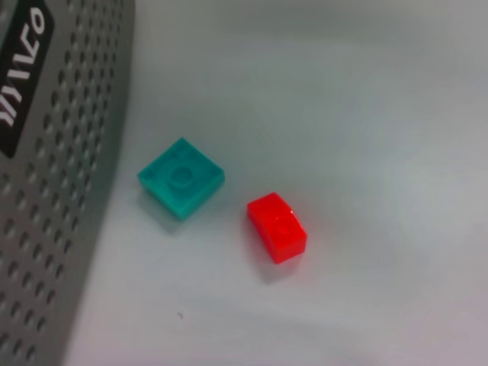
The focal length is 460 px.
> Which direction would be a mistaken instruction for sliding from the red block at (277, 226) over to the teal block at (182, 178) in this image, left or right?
Right.
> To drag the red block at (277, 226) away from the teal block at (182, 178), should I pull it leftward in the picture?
No.
